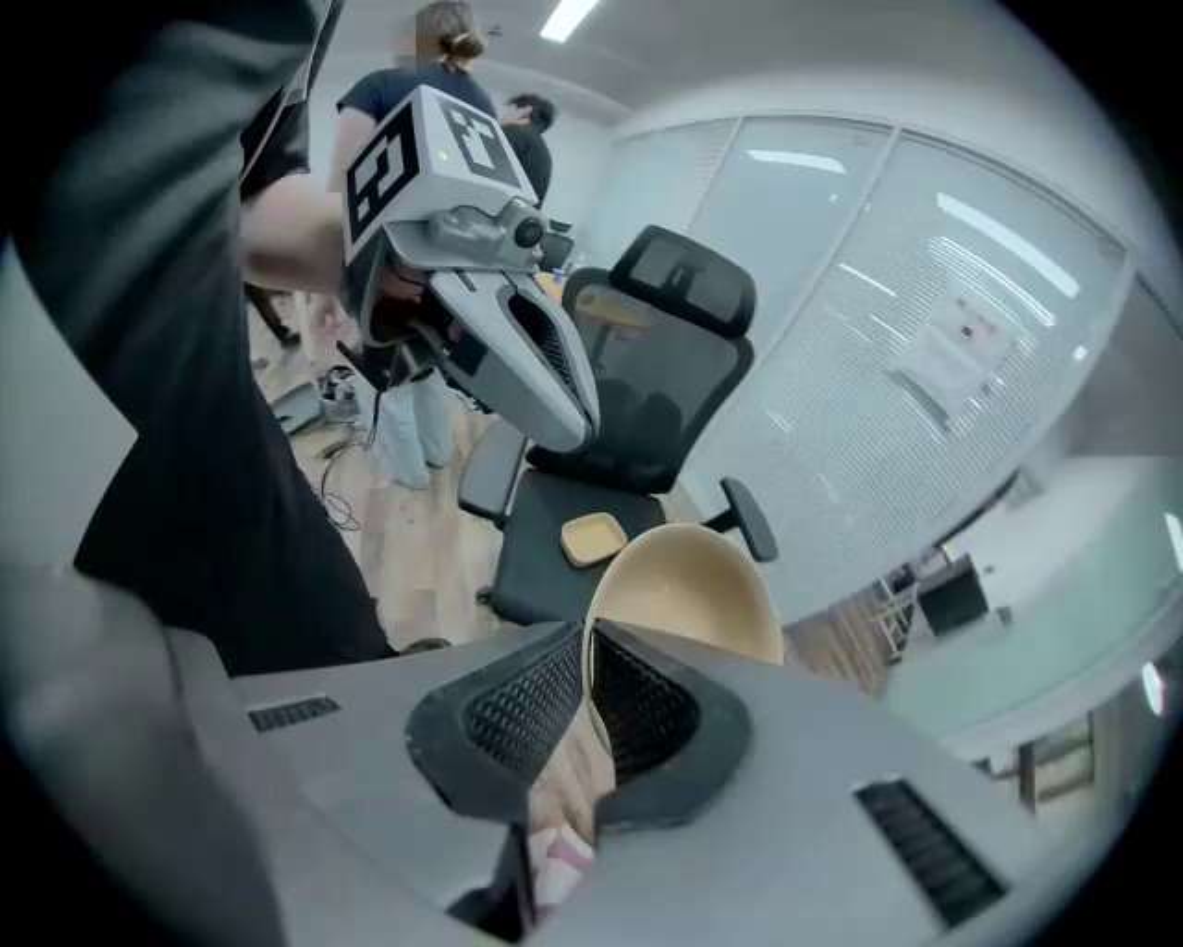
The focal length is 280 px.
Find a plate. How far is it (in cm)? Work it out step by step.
Location: (592, 539)
Edge pixels: (585, 516), (600, 560)
Apparent size = √((600 - 585)² + (560 - 516)²) = 46 px
True size ≈ 12.5 cm
Distance = focal length · true size / apparent size = 280 · 12.5 / 46 = 76.1 cm
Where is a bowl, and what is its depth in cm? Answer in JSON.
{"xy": [688, 579], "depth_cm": 13.8}
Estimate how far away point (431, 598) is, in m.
0.91
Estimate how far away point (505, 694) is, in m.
0.06
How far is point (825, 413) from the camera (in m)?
1.02
